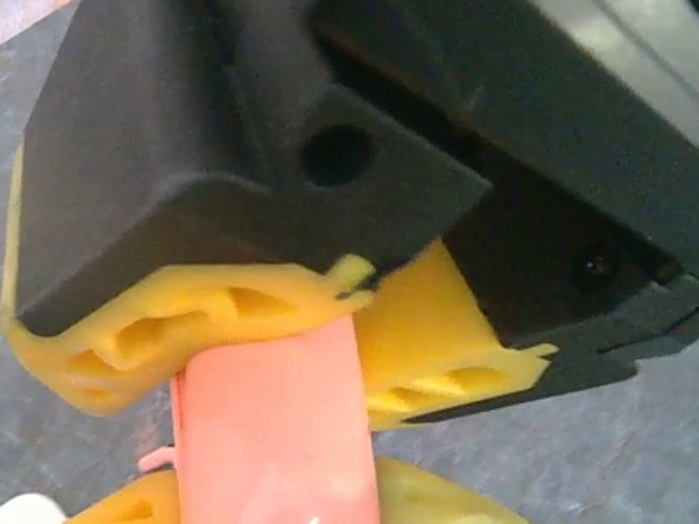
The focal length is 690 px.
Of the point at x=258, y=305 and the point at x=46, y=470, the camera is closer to the point at x=258, y=305.
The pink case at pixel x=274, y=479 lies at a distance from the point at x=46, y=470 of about 10 in.
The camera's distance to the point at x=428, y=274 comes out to 4 in.
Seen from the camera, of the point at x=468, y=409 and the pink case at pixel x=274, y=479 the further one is the point at x=468, y=409.
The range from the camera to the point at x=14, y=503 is 10 in.
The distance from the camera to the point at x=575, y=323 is 3 in.
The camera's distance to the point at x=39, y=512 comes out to 10 in.
